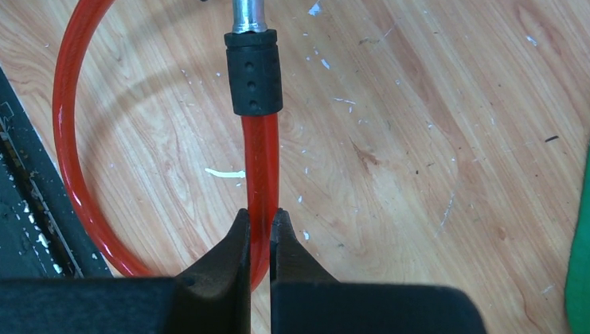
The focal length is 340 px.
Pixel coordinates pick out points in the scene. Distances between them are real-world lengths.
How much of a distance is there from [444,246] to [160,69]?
24.4 centimetres

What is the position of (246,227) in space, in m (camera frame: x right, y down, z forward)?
(-0.017, 0.021, 0.118)

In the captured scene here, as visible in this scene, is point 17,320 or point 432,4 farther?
point 432,4

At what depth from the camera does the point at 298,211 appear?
0.247 meters

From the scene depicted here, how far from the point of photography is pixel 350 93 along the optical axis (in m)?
0.253

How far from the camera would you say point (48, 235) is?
244mm

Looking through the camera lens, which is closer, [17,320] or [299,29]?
[17,320]

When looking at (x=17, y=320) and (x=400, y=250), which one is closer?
(x=17, y=320)

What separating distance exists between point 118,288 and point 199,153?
223 millimetres

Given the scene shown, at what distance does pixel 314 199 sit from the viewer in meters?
0.248

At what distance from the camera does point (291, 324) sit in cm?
3.1

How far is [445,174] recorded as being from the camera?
252mm

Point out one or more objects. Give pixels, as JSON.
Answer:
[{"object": "red cable", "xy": [259, 155]}]

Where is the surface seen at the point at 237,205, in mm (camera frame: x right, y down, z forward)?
(-42, 28, 246)

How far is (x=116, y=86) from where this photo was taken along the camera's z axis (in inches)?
9.76

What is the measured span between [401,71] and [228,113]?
13.0cm

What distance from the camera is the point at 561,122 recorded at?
256 millimetres

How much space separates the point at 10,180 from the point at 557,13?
42.2 centimetres
